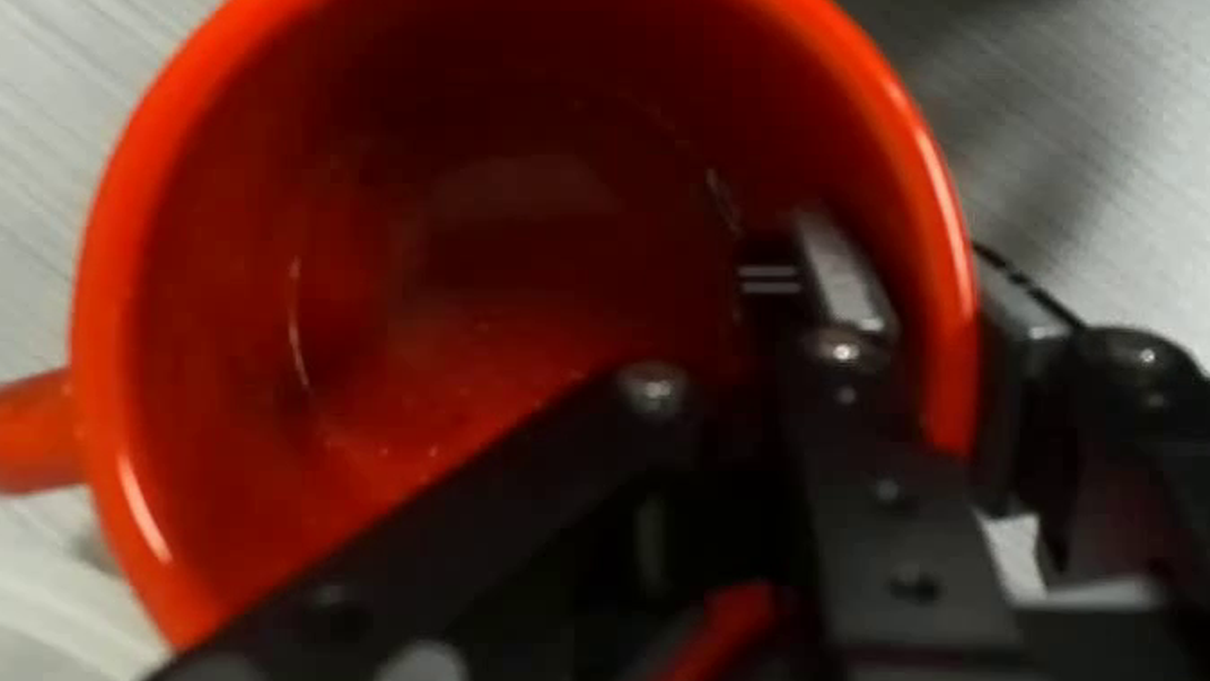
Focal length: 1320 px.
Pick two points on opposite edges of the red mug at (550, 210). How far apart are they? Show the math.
True size: about 9.4 cm
Endpoints: (72, 329), (921, 119)
Size in the image = sqrt((921 - 72)^2 + (329 - 119)^2) = 875 px
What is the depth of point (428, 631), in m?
0.09
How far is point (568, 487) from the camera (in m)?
0.11
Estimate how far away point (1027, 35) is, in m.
0.24
